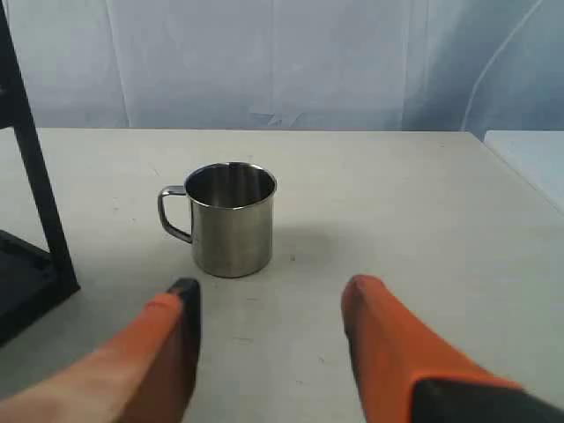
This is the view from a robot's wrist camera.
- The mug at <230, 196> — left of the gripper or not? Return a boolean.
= True
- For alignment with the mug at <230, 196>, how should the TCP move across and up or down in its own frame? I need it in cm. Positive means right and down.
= (-4.7, 8.2)
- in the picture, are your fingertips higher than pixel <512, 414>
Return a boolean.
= True
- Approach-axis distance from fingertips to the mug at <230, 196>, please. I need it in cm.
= 30.7
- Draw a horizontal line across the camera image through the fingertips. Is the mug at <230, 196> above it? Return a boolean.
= True
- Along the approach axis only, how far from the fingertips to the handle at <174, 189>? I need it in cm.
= 27.3
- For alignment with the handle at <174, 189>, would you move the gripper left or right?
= left
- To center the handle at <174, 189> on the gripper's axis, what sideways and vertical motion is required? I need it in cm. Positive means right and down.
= (-9.3, 6.3)
